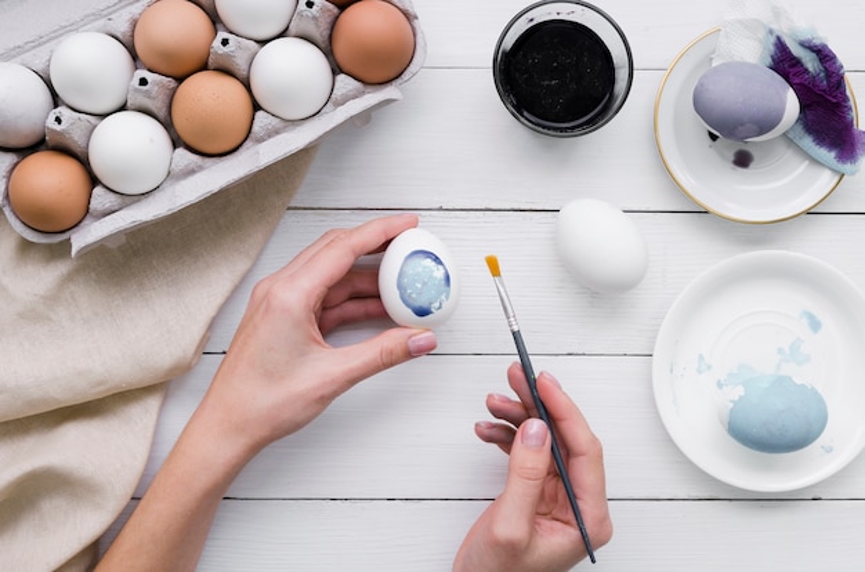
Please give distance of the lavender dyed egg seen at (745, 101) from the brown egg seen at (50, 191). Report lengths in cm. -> 37.9 cm
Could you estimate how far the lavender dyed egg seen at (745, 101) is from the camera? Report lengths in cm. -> 72.5 cm
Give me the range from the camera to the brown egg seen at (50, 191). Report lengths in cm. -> 70.3 cm
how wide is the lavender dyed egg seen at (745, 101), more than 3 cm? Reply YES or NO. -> YES
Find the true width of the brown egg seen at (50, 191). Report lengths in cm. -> 4.4 cm
